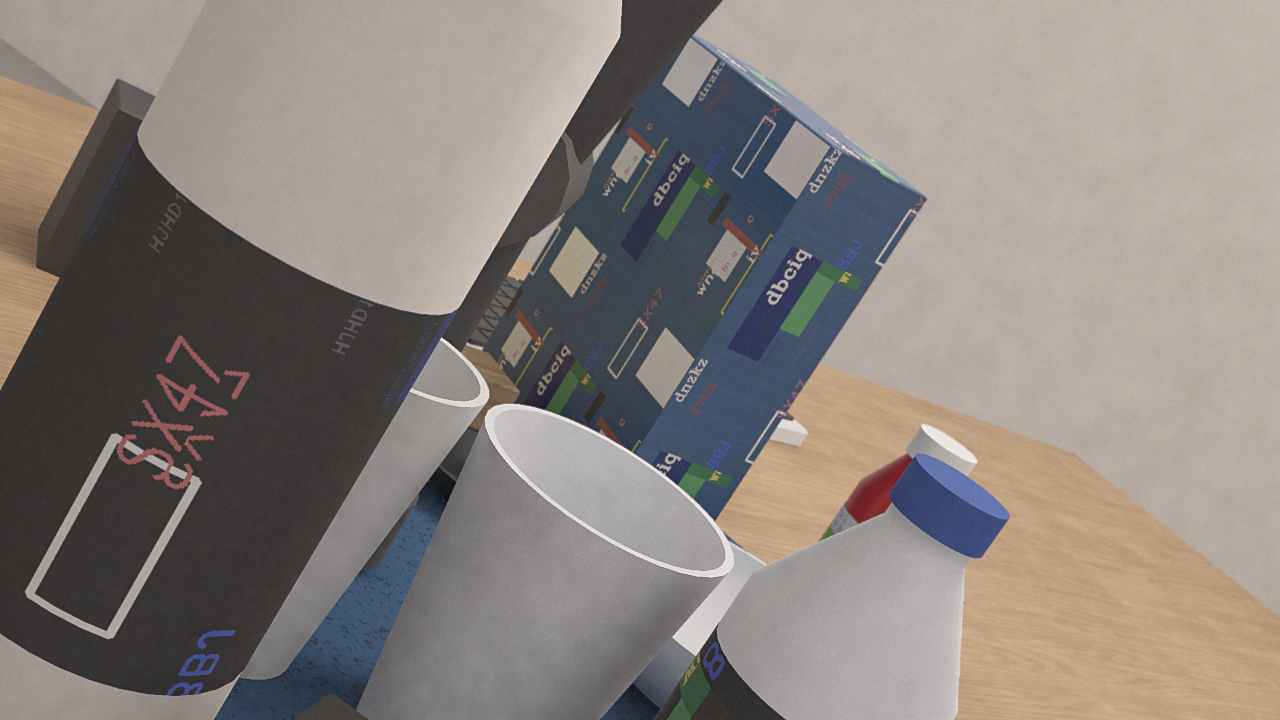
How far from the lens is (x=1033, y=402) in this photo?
3.135 m

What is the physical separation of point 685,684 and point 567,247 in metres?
0.405

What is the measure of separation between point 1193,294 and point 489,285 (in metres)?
2.624

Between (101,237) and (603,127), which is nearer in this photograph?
(101,237)

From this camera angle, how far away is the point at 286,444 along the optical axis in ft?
1.338

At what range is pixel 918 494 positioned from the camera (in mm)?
461

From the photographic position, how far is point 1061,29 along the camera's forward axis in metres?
3.075

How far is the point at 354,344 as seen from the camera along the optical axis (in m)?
0.403

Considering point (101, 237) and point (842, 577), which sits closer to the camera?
point (101, 237)

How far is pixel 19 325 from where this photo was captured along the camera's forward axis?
67.3 centimetres

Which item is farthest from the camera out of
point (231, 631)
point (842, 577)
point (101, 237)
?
point (842, 577)

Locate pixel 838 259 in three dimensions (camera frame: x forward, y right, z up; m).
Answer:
(0.757, 0.086, 0.043)

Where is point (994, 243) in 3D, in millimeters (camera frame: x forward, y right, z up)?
(3137, 636, 209)

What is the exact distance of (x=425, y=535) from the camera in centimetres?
70.7

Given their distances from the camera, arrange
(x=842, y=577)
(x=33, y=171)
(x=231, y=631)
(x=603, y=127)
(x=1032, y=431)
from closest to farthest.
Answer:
(x=231, y=631)
(x=842, y=577)
(x=603, y=127)
(x=33, y=171)
(x=1032, y=431)

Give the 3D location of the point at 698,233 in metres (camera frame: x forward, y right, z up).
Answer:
(0.779, 0.026, 0.056)

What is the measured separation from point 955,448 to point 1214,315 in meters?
2.386

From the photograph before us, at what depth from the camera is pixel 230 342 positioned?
394mm

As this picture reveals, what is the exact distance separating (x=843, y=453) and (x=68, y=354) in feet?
2.894

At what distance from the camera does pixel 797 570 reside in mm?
471

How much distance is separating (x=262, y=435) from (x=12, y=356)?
0.929ft

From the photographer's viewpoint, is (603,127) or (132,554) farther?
(603,127)

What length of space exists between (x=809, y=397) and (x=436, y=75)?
0.981 metres
